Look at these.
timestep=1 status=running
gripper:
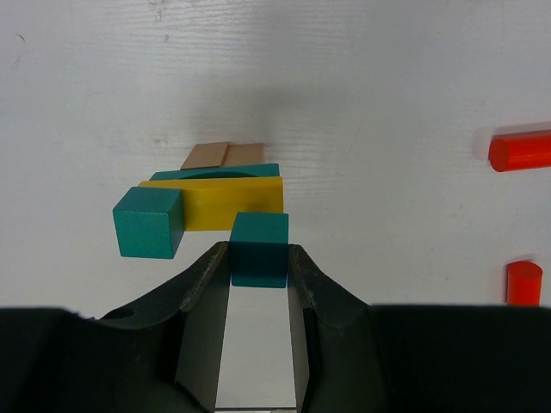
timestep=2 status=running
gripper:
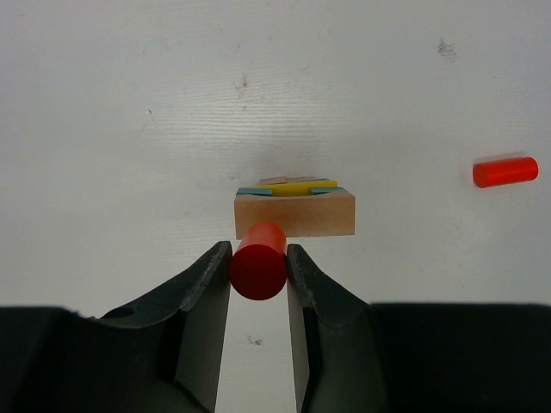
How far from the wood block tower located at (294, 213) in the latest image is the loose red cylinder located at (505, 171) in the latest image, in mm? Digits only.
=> 240
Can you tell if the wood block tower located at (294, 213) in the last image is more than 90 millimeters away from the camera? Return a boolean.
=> True
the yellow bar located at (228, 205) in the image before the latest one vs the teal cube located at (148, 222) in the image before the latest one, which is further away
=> yellow bar
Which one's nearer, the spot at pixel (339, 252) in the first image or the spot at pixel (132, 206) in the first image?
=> spot at pixel (132, 206) in the first image
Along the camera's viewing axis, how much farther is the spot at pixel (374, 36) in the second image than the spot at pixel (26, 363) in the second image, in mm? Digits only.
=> 281
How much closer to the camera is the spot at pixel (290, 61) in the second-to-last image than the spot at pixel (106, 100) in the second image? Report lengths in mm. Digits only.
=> 102
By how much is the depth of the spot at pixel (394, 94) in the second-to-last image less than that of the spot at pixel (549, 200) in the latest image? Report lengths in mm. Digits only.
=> 117
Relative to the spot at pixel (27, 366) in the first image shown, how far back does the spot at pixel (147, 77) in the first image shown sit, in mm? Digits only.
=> 192
